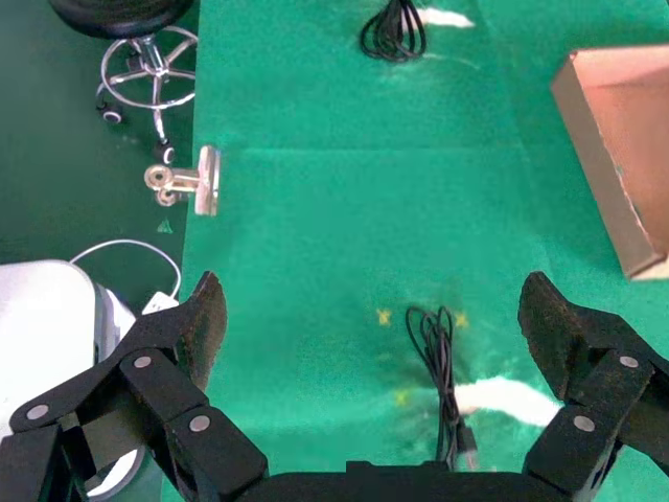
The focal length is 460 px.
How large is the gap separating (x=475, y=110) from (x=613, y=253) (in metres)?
0.203

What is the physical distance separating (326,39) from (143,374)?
0.506 meters

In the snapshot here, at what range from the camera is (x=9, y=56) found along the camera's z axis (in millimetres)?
1341

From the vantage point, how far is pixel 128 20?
0.940 meters

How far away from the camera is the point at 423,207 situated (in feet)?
1.430

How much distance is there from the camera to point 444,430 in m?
0.351

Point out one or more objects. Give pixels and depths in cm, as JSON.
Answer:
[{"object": "box", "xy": [626, 225], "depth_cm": 40.6}]

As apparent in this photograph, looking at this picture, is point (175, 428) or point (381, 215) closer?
point (175, 428)

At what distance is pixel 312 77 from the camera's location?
498mm

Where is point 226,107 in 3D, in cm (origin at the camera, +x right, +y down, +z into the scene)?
(-11.1, -14.8, 47.1)

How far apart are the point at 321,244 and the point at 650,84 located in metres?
0.428

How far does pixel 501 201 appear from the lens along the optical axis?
0.445 metres

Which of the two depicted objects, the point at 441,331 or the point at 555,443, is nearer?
the point at 555,443

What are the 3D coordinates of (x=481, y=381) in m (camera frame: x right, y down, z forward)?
(0.120, 0.106, 0.368)

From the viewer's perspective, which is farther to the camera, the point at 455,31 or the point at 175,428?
the point at 455,31

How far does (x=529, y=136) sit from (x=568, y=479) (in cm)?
47.5

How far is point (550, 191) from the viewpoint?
45.3 centimetres

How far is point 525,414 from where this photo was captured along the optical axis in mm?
360
